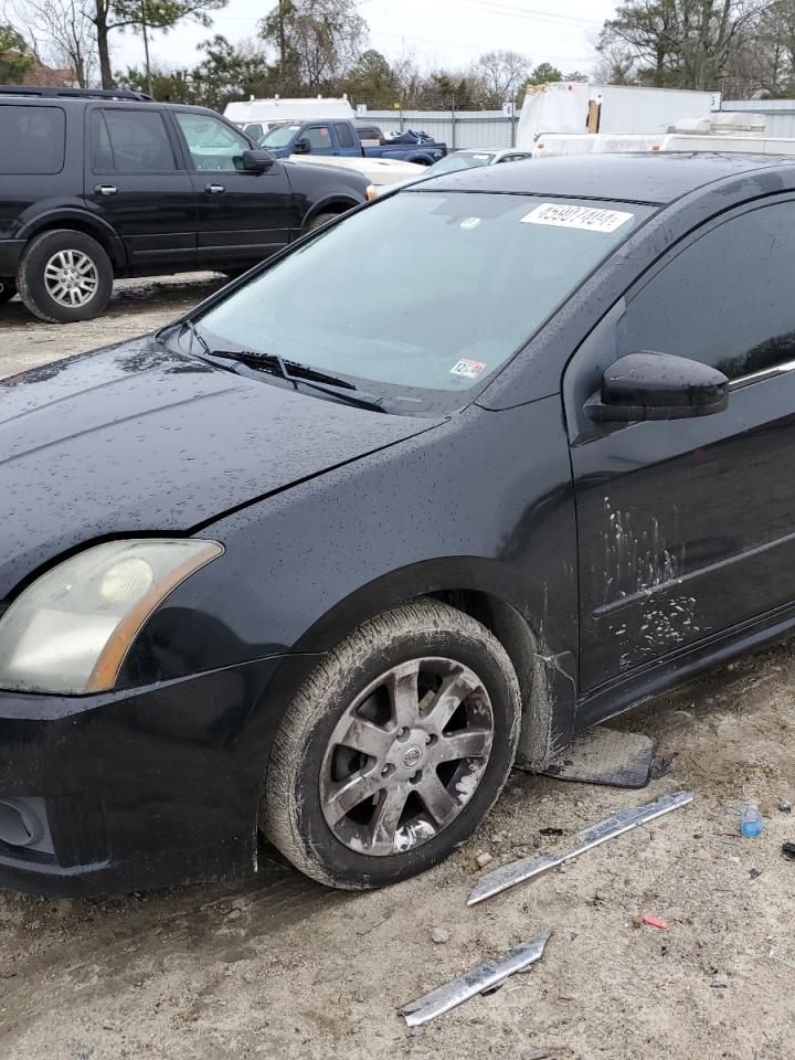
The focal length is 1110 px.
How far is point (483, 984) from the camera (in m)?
2.391
